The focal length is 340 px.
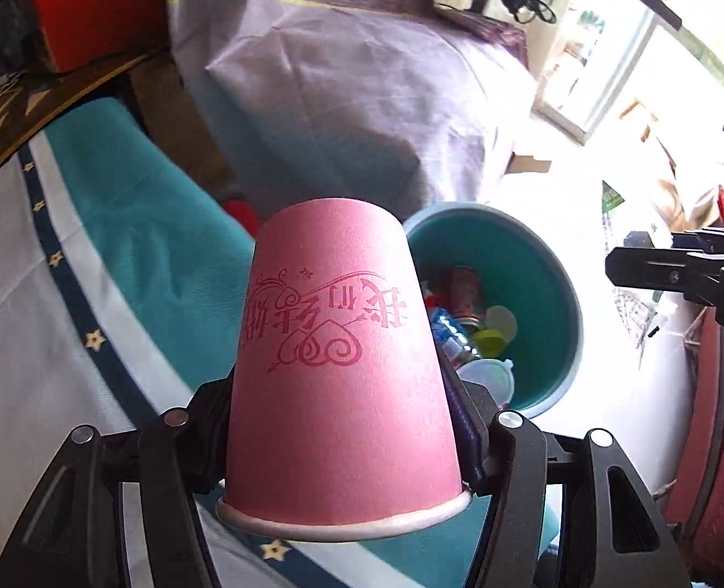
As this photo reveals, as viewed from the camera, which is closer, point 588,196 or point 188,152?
point 188,152

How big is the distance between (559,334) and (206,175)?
0.66 m

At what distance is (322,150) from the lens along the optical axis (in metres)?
0.35

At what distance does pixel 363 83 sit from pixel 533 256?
288mm

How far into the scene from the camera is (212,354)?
0.615ft

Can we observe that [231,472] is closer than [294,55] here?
Yes

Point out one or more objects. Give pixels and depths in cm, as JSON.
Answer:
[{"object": "paper cup", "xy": [343, 370], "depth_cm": 7.4}]

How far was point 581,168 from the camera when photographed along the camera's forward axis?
120.5cm

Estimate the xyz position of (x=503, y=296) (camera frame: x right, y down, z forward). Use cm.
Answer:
(19.0, 0.5, 42.1)

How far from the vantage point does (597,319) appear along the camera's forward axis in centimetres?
86.1

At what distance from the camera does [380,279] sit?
91 millimetres

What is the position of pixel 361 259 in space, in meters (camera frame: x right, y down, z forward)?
(0.000, -0.010, 0.092)

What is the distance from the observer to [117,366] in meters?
0.17

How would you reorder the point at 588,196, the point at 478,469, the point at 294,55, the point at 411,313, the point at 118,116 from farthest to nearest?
the point at 588,196, the point at 294,55, the point at 118,116, the point at 411,313, the point at 478,469

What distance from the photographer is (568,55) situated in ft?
3.37

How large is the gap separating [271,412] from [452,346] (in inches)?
11.06

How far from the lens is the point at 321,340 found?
0.253 ft

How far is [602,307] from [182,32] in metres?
1.24
